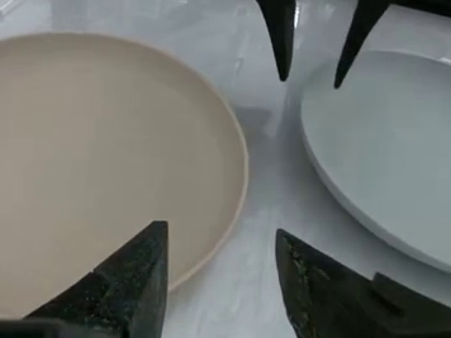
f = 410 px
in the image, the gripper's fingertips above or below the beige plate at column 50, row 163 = below
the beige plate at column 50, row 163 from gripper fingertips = 6.2 inches
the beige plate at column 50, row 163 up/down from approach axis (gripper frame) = 1.1 inches down
